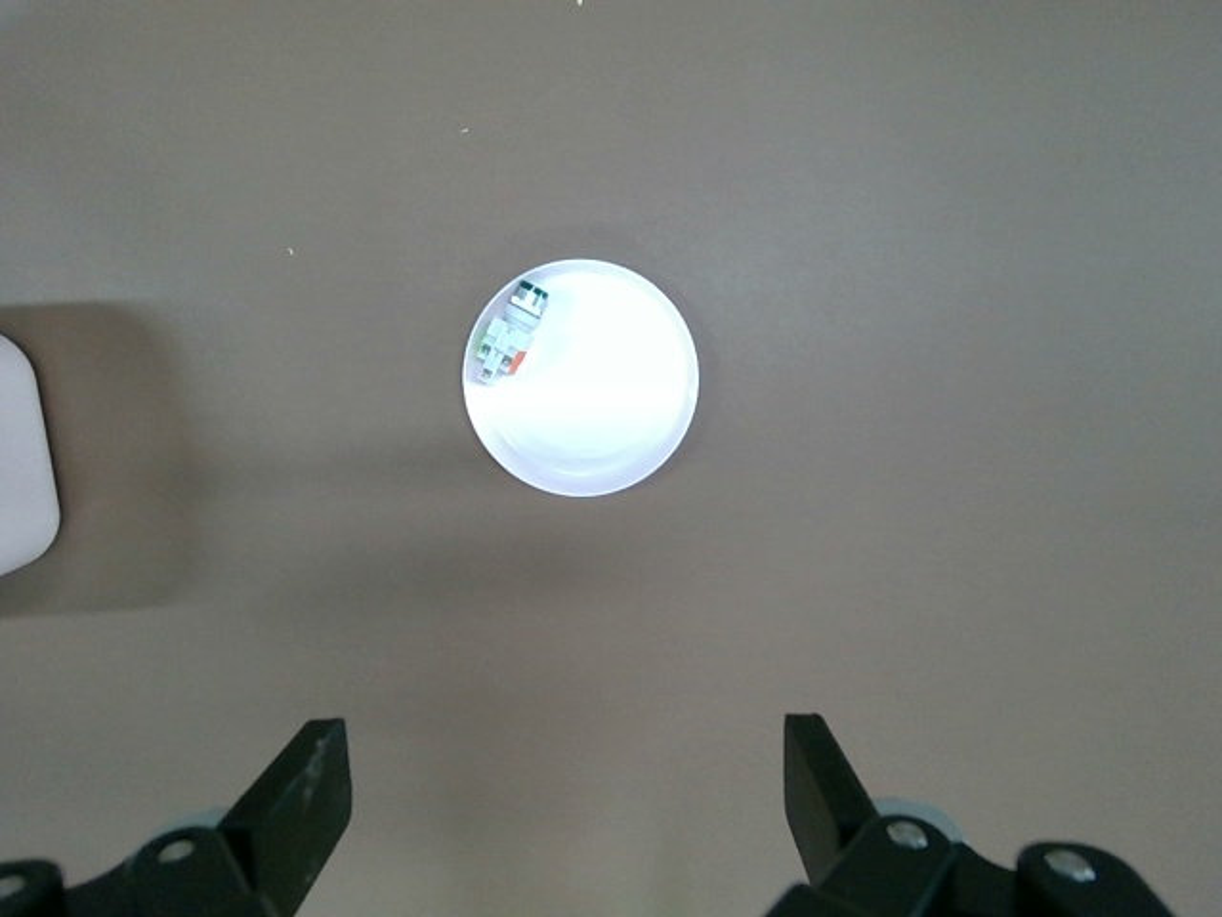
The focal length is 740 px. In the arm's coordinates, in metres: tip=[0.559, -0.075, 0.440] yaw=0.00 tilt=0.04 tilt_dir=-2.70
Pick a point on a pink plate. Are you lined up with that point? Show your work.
Pink plate: pixel (611, 430)
Going straight down, the gripper lands at: (616, 463)
Gap right in the image ≈ -0.004 m
Gap up in the image ≈ 0.026 m
Image right, in the arm's axes = (cos(yaw), sin(yaw)) = (cos(0.00), sin(0.00)) = (1.000, 0.000)
Image up, in the arm's axes = (-sin(yaw), cos(yaw)) = (0.000, 1.000)
Move = gap right · image right + gap up · image up = -0.004 · (1.000, 0.000) + 0.026 · (0.000, 1.000) = (-0.004, 0.026) m
Target = tip + move = (0.559, -0.075) + (-0.004, 0.026) = (0.555, -0.049) m
Length of the move = √((-0.004)² + 0.026²) = 0.026 m
Lined up (within 0.02 m)? 0.026 ≥ 0.02, so no
